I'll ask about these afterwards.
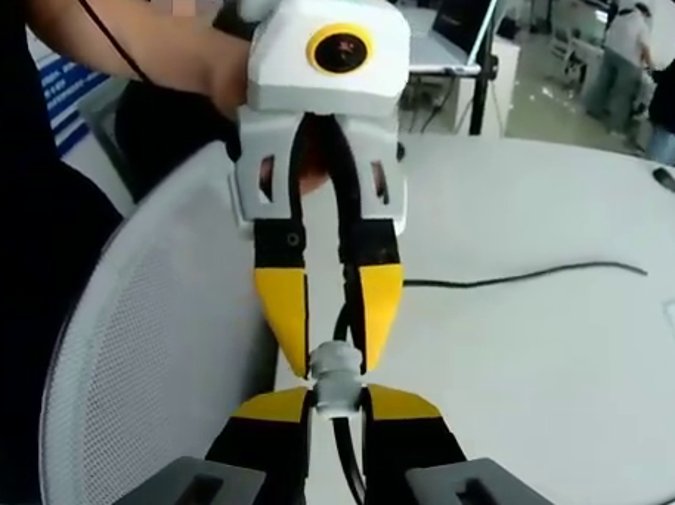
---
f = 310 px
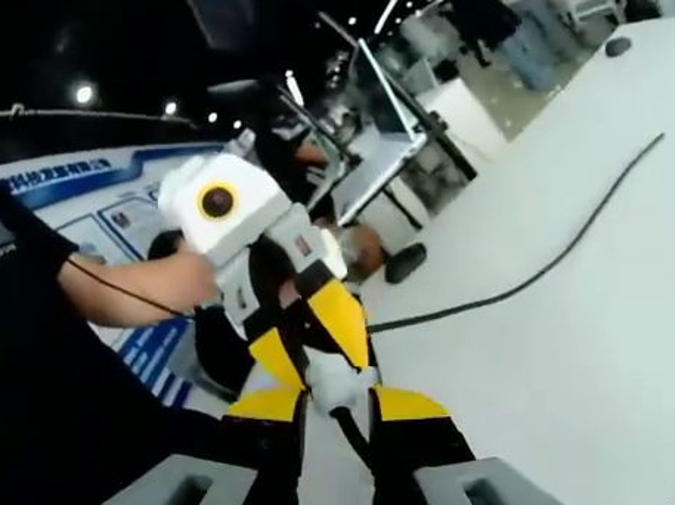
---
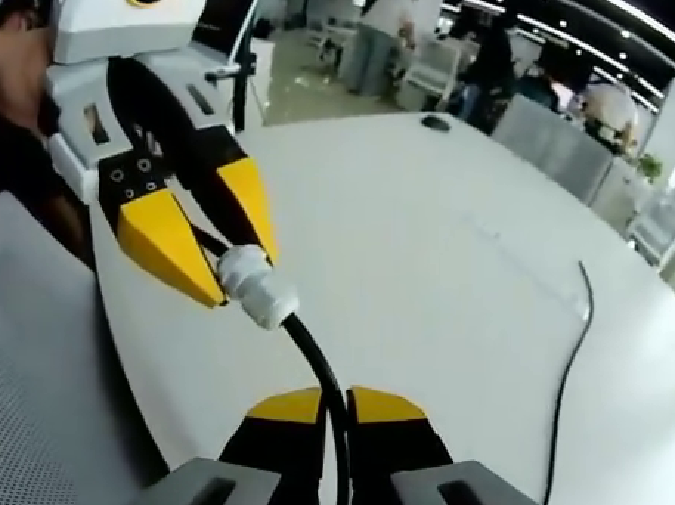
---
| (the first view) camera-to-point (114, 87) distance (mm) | 664 |
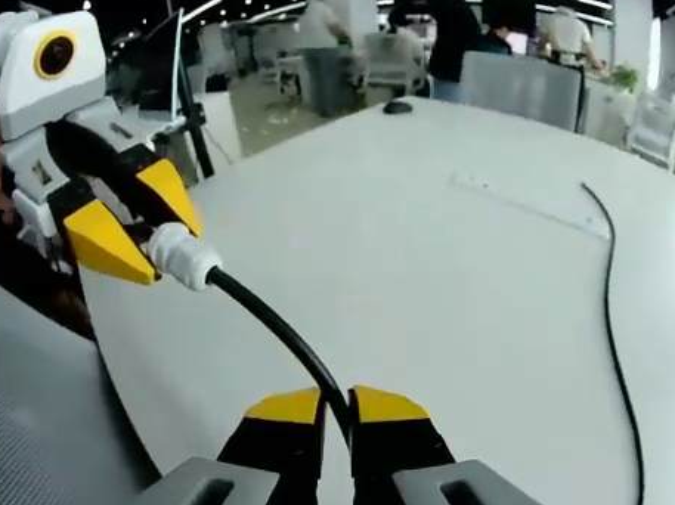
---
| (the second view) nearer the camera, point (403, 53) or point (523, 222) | point (523, 222) |
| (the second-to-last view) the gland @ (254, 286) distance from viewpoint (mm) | 101 |
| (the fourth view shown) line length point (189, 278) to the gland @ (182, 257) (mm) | 9 |
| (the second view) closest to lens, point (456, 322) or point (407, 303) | point (456, 322) |
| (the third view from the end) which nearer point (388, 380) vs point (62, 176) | point (388, 380) |
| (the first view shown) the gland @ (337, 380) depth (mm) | 113 |
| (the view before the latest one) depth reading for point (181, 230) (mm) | 100 |
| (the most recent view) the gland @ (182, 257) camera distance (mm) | 108 |
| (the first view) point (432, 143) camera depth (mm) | 558 |
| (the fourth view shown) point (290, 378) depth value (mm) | 264 |
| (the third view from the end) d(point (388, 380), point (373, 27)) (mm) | 5901 |
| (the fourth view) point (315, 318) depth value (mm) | 319 |
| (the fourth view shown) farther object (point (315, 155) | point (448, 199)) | point (315, 155) |
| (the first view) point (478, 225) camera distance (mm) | 412 |
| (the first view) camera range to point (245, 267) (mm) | 345 |
